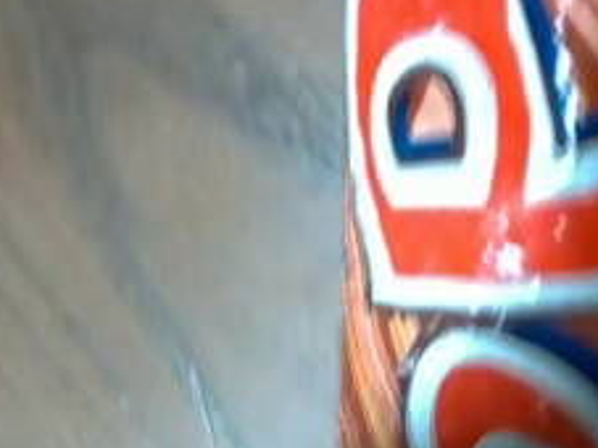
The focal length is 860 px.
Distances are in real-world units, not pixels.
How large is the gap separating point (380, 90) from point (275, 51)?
0.128 feet

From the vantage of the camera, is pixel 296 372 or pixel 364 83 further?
pixel 296 372

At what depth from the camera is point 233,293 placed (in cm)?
12.0

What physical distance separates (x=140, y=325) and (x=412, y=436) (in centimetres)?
7.4

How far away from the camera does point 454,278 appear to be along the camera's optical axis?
63mm

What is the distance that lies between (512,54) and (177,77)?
0.06 m

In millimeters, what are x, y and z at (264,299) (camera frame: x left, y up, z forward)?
(4, -10, 116)

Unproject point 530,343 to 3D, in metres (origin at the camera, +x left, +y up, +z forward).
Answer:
(-0.017, -0.009, 0.061)

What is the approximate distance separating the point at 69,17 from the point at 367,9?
68 mm

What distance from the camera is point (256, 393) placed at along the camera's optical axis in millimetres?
124

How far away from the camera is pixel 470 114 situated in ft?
0.20

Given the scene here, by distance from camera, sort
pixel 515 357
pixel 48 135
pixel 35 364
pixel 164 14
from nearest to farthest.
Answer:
pixel 515 357
pixel 164 14
pixel 48 135
pixel 35 364

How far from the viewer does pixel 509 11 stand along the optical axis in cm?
5.5

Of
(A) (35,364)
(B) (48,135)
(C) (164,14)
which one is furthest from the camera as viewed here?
(A) (35,364)

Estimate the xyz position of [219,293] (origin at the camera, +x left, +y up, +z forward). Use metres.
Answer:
(0.010, -0.010, 0.122)

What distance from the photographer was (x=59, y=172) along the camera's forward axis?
0.14m

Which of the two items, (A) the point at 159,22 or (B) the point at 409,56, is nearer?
(B) the point at 409,56

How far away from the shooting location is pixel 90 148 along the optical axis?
0.422 ft

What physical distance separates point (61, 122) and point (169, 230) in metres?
0.02

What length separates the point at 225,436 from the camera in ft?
0.43

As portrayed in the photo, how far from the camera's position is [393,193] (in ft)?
0.21

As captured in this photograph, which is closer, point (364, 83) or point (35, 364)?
point (364, 83)
